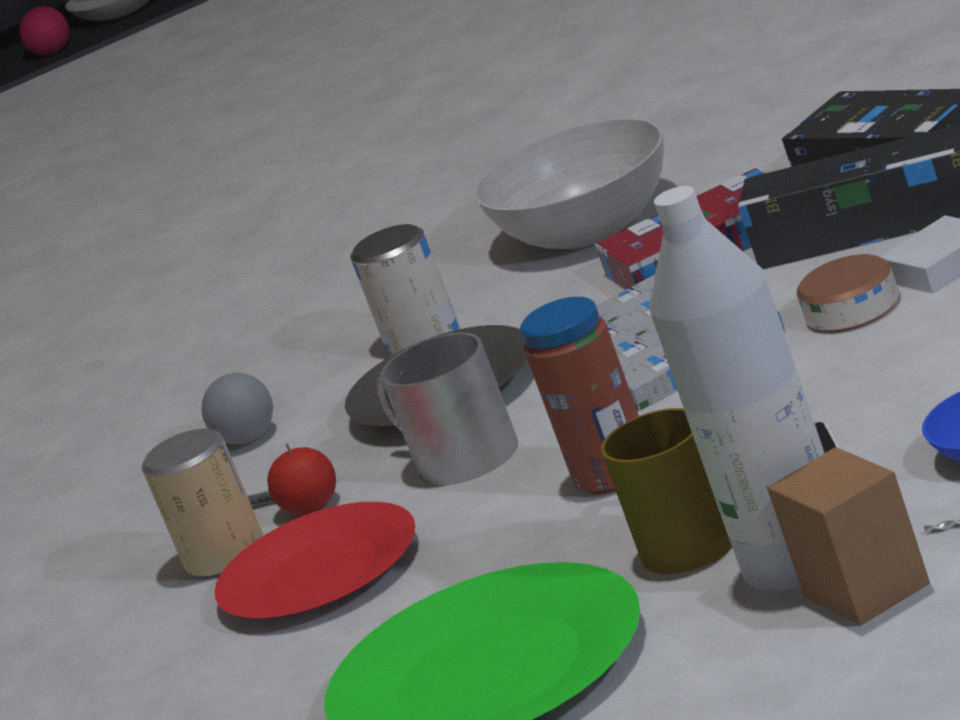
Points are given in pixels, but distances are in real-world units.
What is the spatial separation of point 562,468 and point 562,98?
3.034 ft

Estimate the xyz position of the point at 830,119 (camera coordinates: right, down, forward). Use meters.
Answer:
(0.333, -0.229, 3.025)

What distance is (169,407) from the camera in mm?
3109

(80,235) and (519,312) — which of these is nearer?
(519,312)

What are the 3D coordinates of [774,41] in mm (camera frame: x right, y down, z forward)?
(321, -347, 3466)

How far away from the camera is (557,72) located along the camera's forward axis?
3618 mm

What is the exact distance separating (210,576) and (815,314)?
22.34 inches

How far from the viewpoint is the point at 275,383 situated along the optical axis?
3073 mm

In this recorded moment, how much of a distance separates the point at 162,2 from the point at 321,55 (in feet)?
1.715

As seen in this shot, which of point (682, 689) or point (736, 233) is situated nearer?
point (682, 689)

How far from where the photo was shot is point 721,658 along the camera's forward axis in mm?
2318

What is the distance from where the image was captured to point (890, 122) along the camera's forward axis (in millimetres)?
2967

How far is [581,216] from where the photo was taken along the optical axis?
10.020 ft

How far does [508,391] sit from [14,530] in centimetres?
48.7

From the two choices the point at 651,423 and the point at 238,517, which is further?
the point at 238,517

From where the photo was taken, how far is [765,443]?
2326 millimetres

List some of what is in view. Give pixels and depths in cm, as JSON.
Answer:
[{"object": "can", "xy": [847, 293], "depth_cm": 272.9}]

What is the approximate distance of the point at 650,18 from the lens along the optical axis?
3.678 meters
